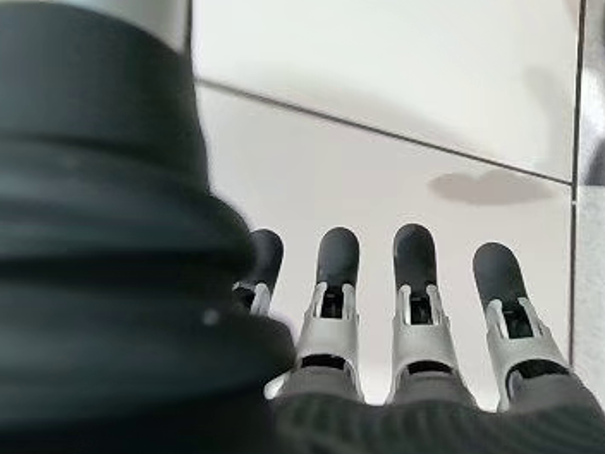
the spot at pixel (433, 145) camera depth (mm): 320
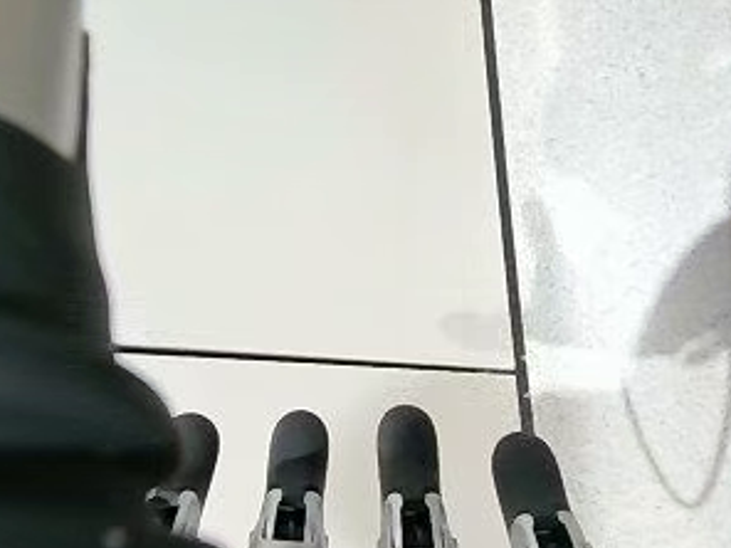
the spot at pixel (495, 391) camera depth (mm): 500
